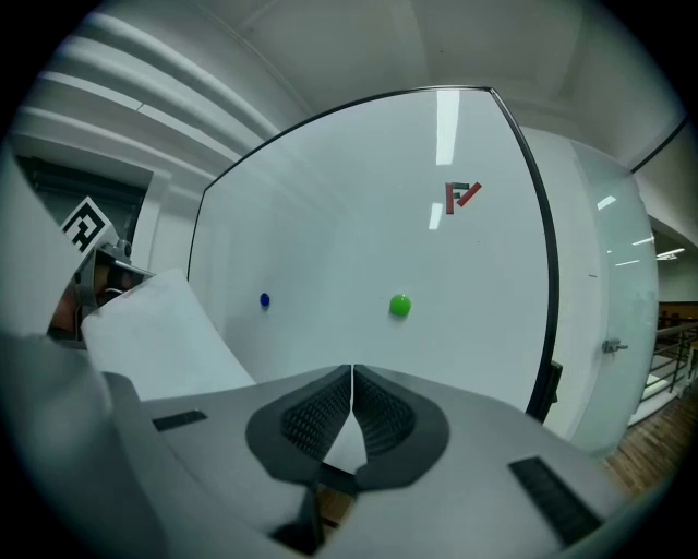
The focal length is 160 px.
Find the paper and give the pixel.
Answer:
(164, 334)

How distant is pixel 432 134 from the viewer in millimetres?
229

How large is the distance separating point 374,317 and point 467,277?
0.477 feet

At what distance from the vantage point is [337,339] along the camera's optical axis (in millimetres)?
269

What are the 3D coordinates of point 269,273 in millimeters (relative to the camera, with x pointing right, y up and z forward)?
(-181, 15, 348)

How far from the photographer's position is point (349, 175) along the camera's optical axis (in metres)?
0.288

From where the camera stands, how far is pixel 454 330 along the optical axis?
20.0 centimetres

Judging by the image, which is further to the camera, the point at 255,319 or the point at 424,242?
the point at 255,319

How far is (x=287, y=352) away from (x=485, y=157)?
0.515 meters

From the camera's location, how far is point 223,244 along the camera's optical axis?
0.463m

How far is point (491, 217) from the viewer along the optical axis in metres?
0.188

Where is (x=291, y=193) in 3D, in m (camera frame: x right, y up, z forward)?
(-0.136, 0.200, 0.345)

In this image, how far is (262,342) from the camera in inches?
13.59

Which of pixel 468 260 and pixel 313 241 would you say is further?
pixel 313 241

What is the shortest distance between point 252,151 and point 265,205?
33.1cm

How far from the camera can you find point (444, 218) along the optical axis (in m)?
0.216

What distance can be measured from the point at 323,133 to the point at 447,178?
32.4 centimetres

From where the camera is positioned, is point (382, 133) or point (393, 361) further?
point (382, 133)
